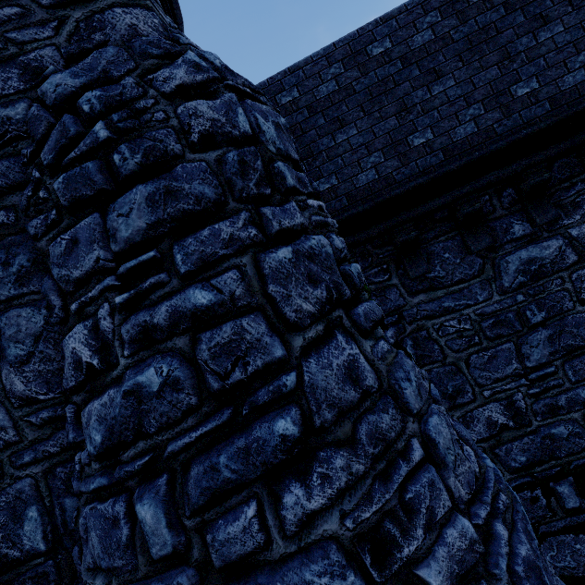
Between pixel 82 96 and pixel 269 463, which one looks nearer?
pixel 269 463

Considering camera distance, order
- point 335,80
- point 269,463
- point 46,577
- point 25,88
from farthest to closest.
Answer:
point 335,80, point 25,88, point 46,577, point 269,463

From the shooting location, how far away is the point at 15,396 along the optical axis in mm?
2284

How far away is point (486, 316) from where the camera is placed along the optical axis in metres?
4.75

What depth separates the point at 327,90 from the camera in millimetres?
4543

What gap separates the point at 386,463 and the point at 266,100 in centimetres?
336

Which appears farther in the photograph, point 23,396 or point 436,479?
point 23,396

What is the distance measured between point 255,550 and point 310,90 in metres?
5.46

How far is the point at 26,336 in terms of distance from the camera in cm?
233

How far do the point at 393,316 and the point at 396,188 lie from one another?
204 centimetres

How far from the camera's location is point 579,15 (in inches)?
160

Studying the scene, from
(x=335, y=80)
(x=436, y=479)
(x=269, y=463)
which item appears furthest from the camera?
(x=335, y=80)

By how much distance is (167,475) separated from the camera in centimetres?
184

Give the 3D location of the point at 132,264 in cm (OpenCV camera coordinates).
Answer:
(-112, -19, 207)

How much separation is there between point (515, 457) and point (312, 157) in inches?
227

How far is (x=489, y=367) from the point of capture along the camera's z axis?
15.6 ft

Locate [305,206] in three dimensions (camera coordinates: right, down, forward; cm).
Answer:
(11, -75, 260)

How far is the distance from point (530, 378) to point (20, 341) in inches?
253

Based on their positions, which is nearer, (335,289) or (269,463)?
(269,463)

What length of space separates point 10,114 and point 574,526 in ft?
28.8

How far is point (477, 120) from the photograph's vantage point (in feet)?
14.0

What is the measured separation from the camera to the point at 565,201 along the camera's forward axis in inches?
180

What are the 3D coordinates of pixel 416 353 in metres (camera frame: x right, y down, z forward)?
(2.06, 1.01, 4.91)
